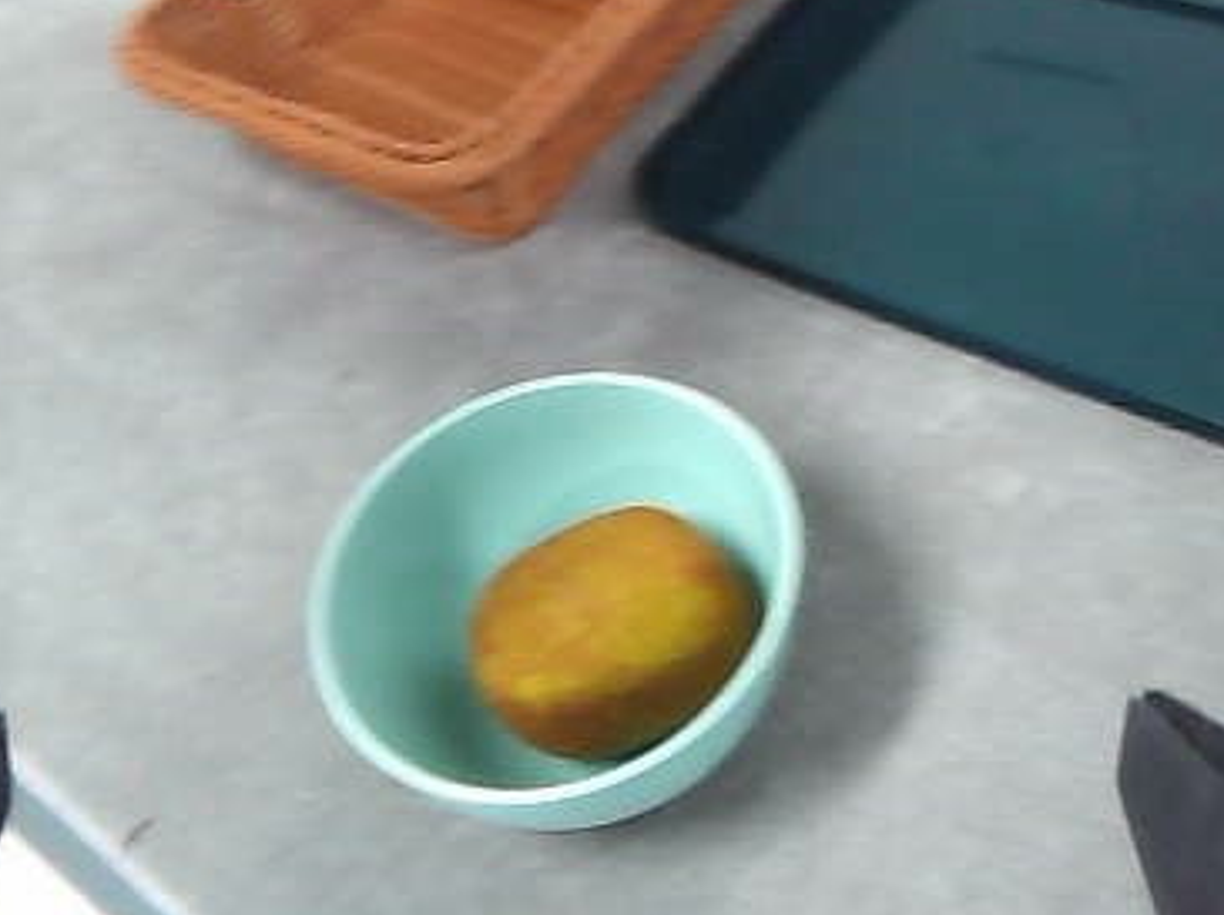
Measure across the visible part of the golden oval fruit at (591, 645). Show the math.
True size ≈ 6.8 cm
Edges: (499, 715), (722, 548)
Size in pixels = √((722 - 499)² + (715 - 548)²) = 279 px
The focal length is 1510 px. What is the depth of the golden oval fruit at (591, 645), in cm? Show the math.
Distance = focal length × true size / size in pixels = 1510 × 6.8 / 279 = 36.8 cm
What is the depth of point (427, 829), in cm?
39.1
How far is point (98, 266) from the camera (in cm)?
57.1
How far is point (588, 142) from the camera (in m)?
0.520
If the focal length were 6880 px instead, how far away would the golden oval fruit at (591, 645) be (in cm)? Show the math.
Distance = focal length × true size / size in pixels = 6880 × 6.8 / 279 = 167.7 cm
